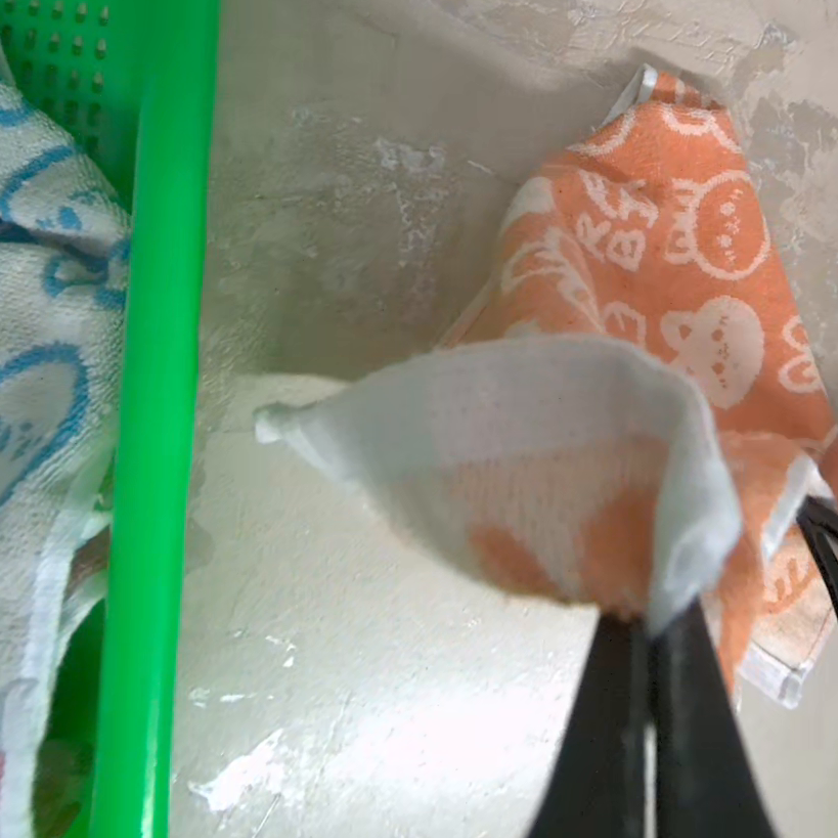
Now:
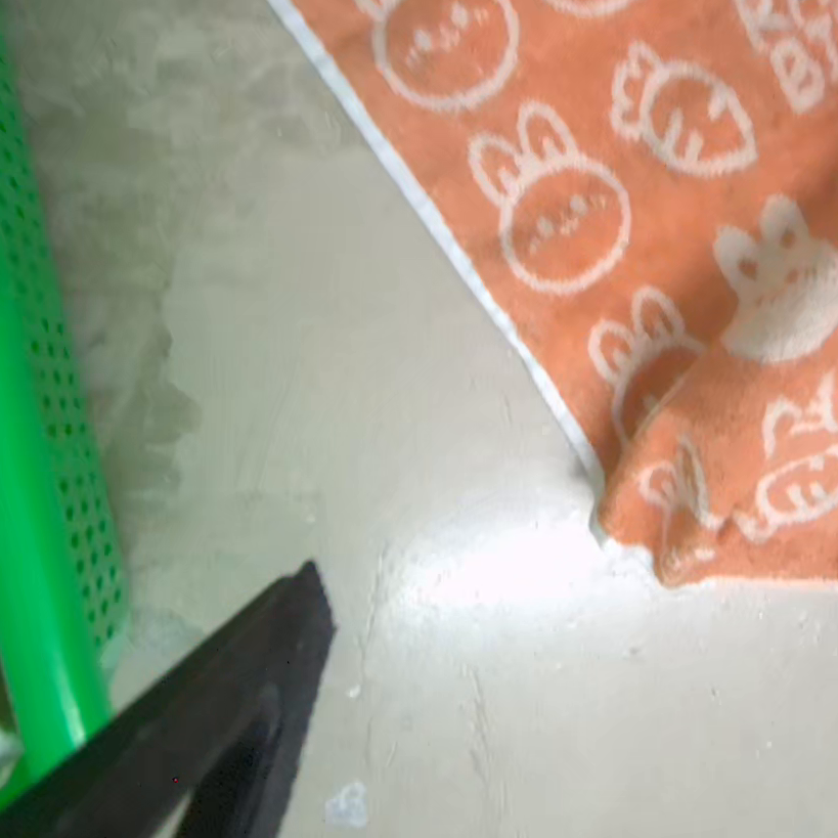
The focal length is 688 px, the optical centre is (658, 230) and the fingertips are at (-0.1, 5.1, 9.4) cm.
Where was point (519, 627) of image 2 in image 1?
[456, 789]
